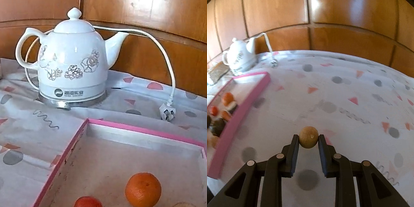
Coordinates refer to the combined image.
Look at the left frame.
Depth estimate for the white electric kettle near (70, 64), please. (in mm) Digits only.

371

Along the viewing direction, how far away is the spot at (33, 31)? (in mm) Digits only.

394

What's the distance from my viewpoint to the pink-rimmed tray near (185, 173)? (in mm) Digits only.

258

